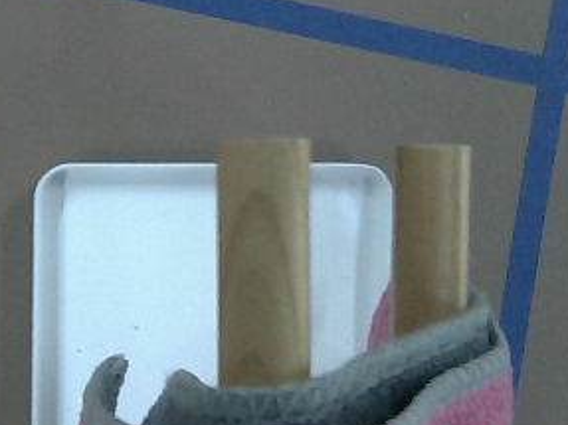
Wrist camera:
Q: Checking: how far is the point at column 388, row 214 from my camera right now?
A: About 29.3 cm.
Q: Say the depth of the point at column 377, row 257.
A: The camera is 29.3 cm from the point at column 377, row 257.
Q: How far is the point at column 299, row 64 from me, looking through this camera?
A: Maybe 28.6 cm.
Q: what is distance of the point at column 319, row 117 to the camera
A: The camera is 28.8 cm from the point at column 319, row 117.
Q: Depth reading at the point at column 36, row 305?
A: Around 26.6 cm.
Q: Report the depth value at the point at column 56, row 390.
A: It's about 26.8 cm away.
